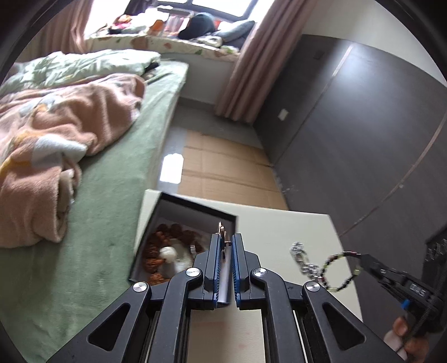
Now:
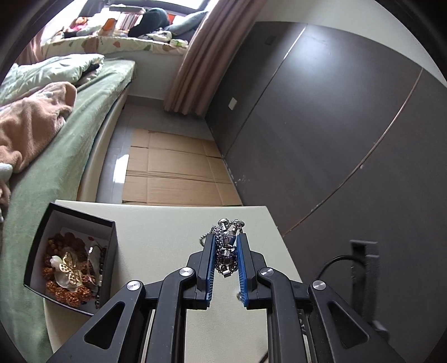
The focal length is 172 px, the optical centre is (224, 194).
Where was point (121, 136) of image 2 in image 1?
[175, 136]
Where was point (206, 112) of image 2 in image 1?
[255, 120]
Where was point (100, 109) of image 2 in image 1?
[168, 107]
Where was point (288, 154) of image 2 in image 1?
[337, 169]
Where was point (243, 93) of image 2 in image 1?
[294, 105]
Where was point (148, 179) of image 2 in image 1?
[203, 180]
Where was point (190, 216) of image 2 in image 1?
[275, 217]
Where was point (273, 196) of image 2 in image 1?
[320, 207]
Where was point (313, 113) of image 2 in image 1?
[361, 132]
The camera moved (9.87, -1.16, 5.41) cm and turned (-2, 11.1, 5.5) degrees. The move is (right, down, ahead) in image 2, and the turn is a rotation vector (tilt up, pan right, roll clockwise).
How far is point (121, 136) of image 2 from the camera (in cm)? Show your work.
In image 1: (175, 136)
Lens distortion: too large to triangulate
Depth ≈ 96.7 cm
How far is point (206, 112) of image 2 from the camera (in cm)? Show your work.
In image 1: (255, 120)
Lens distortion: too large to triangulate
Depth ≈ 159.5 cm
